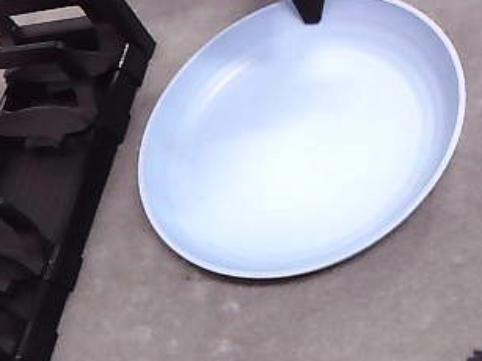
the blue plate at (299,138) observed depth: 0.433m
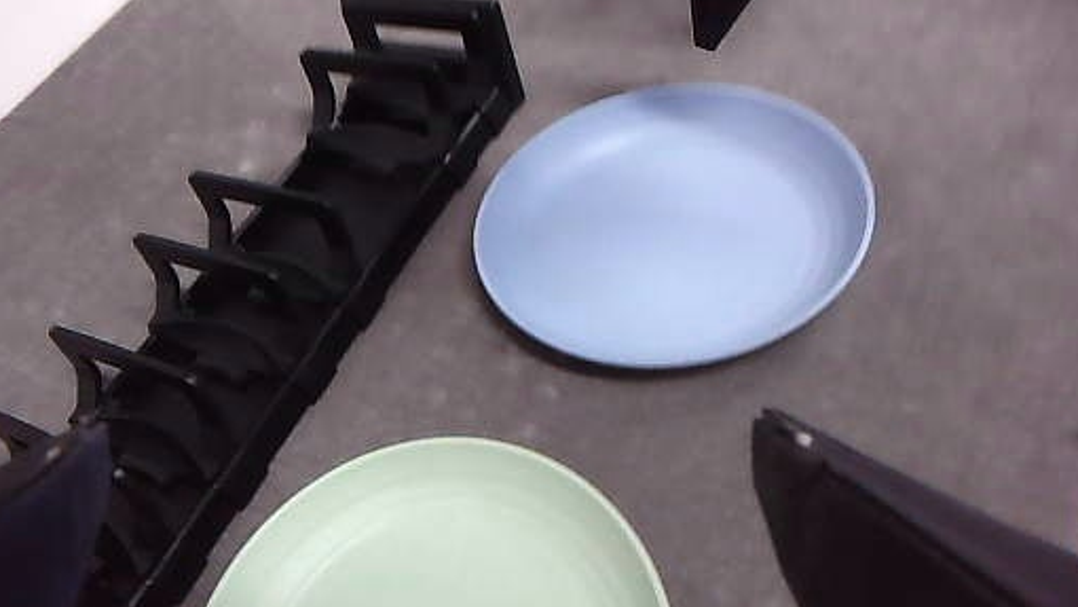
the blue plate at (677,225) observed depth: 0.513m
